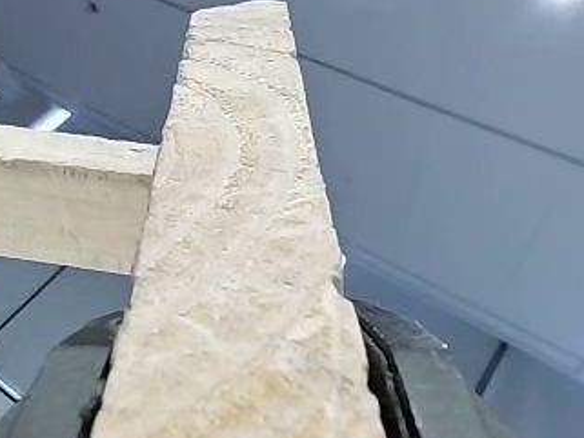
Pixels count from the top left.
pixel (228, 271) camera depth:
7.7 centimeters
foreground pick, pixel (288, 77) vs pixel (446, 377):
pixel (446, 377)
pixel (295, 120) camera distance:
10.9 centimeters
